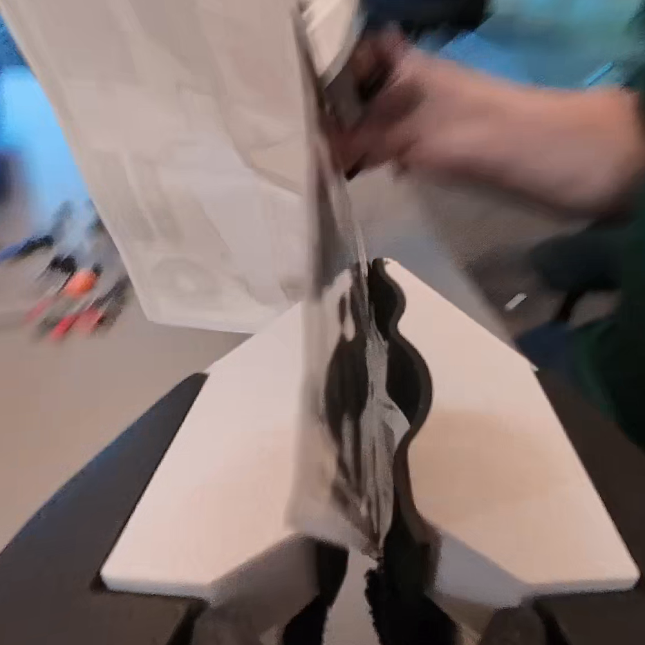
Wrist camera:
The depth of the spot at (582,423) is 3.2 inches.
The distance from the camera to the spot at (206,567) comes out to 2.6 inches.
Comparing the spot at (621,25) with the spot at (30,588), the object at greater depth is the spot at (621,25).
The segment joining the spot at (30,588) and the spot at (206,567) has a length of 0.8 inches.
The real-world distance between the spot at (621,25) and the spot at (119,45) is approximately 176.0 inches.
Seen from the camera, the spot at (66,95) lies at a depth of 4.2 inches.
